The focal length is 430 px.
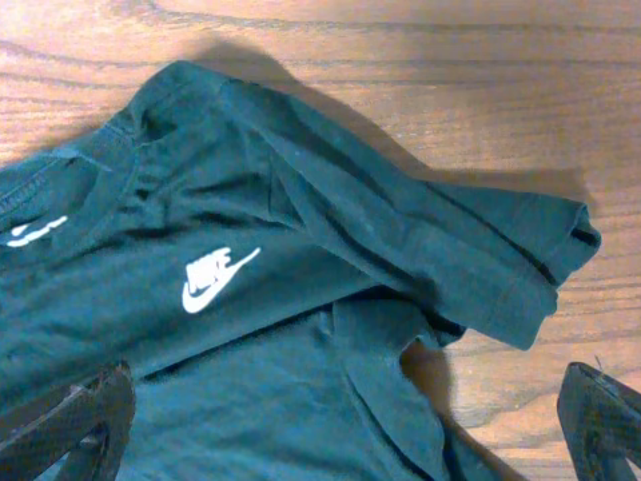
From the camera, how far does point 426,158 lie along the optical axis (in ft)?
0.717

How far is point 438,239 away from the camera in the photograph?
20.5 cm

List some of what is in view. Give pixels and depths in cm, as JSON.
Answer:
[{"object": "logo", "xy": [218, 275], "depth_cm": 23.8}, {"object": "T-shirt", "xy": [257, 201], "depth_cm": 23.1}]

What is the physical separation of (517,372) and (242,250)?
0.156 m

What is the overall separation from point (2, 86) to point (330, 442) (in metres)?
0.277

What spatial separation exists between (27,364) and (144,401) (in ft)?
0.254

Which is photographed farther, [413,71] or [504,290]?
[413,71]

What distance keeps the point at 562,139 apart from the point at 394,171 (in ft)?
0.277

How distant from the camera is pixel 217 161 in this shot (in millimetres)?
236

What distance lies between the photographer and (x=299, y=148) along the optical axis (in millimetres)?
205

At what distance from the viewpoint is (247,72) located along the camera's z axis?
232 mm

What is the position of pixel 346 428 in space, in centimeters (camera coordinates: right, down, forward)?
(1.4, 9.9, 22.9)

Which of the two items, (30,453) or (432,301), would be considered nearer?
(30,453)

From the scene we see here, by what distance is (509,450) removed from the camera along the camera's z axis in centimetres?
21.7

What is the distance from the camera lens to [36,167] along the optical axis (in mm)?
256

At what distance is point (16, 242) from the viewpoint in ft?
0.860

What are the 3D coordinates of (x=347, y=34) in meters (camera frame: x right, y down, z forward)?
(0.014, -0.107, 0.222)

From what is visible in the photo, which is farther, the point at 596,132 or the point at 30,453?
the point at 596,132
